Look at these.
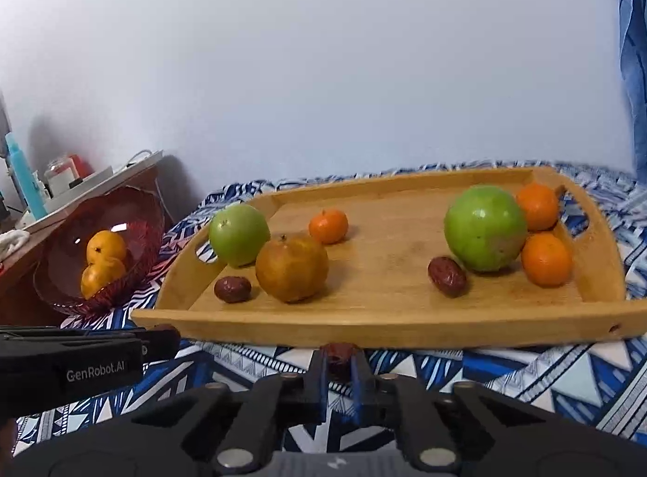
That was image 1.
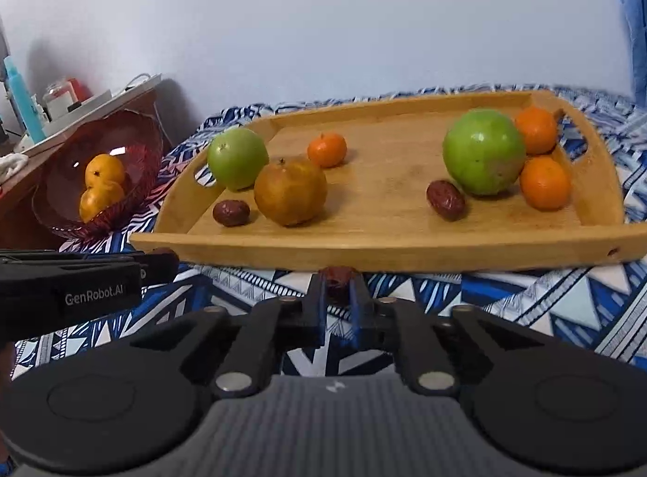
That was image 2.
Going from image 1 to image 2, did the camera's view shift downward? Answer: yes
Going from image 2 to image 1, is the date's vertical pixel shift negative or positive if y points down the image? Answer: positive
